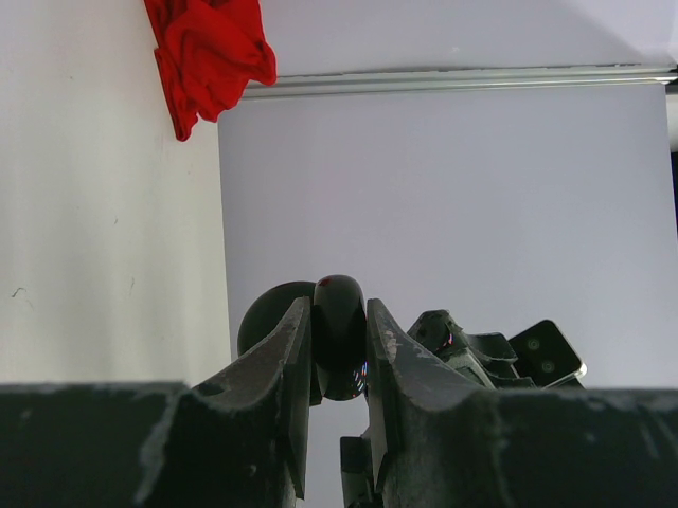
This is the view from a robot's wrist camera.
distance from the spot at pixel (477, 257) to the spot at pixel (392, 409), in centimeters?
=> ~76.9 cm
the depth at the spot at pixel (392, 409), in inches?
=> ~3.0 in
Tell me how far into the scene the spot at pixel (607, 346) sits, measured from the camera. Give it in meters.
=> ~0.807 m
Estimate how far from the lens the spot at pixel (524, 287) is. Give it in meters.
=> ~0.805 m
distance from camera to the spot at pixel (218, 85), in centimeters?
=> ~50.9 cm
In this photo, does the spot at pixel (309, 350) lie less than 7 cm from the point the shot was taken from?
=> No
